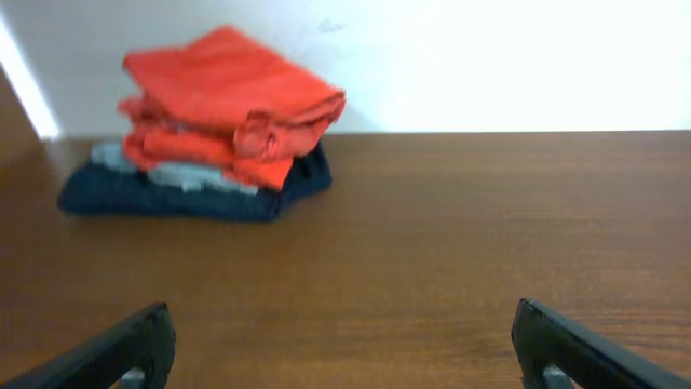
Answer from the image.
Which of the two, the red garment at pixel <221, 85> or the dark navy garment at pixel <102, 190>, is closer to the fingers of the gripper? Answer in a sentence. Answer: It's the red garment.
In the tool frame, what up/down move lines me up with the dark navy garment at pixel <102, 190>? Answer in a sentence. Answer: It's 9.9 cm down.
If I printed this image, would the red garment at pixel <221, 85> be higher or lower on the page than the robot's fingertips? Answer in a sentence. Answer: The red garment at pixel <221, 85> is higher in the image.
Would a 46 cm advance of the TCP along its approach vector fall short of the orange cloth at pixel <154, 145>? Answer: Nope.
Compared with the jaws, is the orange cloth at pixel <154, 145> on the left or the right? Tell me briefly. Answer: Should be left.
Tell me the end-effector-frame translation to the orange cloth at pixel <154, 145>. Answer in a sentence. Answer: Shift 20.0 cm left, 4.1 cm down and 27.8 cm forward.
